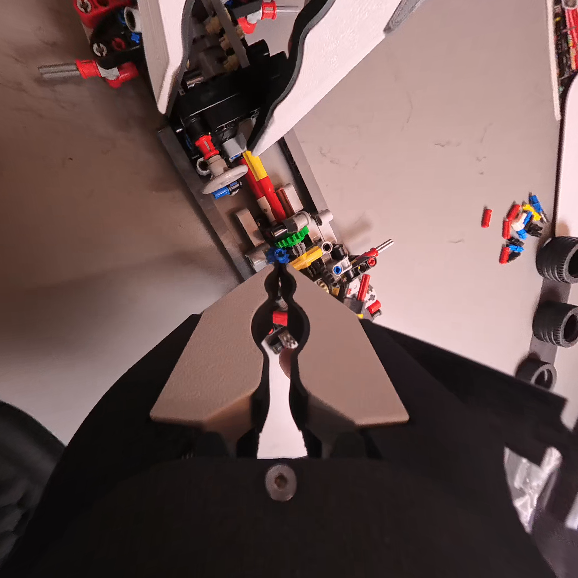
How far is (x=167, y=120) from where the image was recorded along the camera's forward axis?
152 millimetres

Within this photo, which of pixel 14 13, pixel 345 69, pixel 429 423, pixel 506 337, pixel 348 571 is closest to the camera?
pixel 348 571

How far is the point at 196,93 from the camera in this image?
0.114 m

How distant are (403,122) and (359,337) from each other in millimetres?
189

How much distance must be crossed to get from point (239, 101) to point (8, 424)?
0.201 metres

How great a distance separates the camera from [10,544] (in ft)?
0.462

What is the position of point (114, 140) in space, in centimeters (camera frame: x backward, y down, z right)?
(-14.6, -8.0, -9.4)

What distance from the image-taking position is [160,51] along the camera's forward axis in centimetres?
8.8

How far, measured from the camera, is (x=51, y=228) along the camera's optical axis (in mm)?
143

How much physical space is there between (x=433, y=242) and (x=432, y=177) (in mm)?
51

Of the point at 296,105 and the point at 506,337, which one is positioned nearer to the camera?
the point at 296,105

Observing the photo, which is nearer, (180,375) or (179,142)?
(180,375)

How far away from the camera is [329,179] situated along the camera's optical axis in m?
0.191

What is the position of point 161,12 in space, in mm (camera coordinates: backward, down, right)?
(-79, -80, -37)

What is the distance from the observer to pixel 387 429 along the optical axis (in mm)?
62

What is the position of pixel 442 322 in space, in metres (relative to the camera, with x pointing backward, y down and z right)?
(-0.247, 0.030, 0.137)

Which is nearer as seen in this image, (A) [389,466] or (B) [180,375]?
(A) [389,466]

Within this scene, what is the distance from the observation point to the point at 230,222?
17.2 centimetres

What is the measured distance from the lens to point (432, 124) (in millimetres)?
211

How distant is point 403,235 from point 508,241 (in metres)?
0.119

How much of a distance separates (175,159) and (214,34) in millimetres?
60

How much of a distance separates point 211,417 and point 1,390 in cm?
16.4

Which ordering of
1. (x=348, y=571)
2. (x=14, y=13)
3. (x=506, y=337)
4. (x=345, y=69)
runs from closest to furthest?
1. (x=348, y=571)
2. (x=345, y=69)
3. (x=14, y=13)
4. (x=506, y=337)
